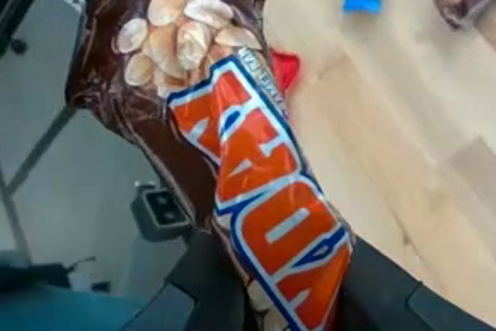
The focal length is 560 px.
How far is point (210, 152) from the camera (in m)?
0.084
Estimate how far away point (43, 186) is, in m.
2.389
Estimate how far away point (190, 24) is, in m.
0.087
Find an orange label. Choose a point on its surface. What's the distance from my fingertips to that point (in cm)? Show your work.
Where the fingertips would meet: at (292, 244), depth ≈ 10.9 cm
Orange label: at (288, 232), depth ≈ 7.9 cm
Forward = object depth - fingertip depth = 7.9 - 10.9 = -3.0 cm
Right of the fingertips ≈ -0.3 cm
Down from the fingertips ≈ -0.7 cm
Total distance = √(forward² + right² + down²) = √((-3.0)² + (-0.3)² + (-0.7)²) = 3.1 cm
